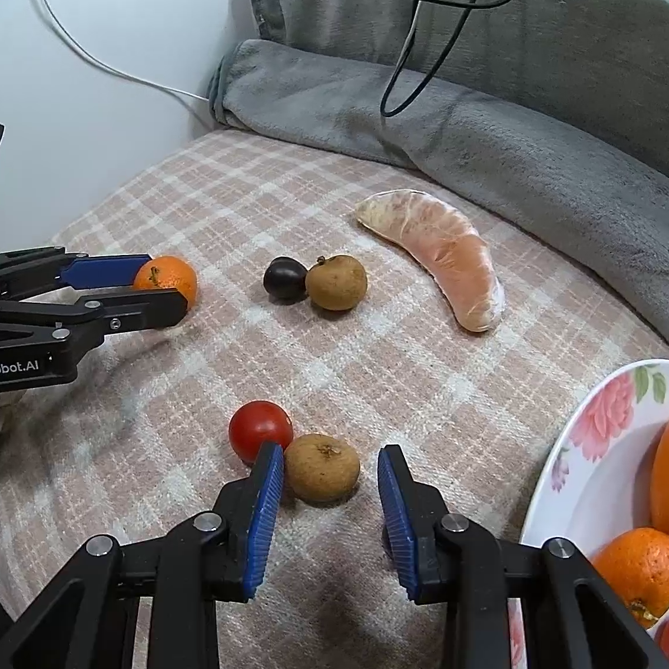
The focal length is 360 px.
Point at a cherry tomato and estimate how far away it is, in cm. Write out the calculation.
Position in the image: (260, 421)
Edge pixels: (230, 441), (287, 415)
Apparent span = √((287 - 230)² + (441 - 415)²) = 63 px
True span ≈ 2.5 cm
Distance = focal length · true span / apparent span = 360 · 2.5 / 63 = 14.3 cm
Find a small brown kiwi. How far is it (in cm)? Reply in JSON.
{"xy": [322, 467], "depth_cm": 12.1}
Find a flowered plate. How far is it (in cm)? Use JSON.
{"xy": [590, 493], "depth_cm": 10.6}
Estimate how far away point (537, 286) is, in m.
0.178
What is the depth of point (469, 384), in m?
0.154
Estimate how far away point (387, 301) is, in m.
0.182
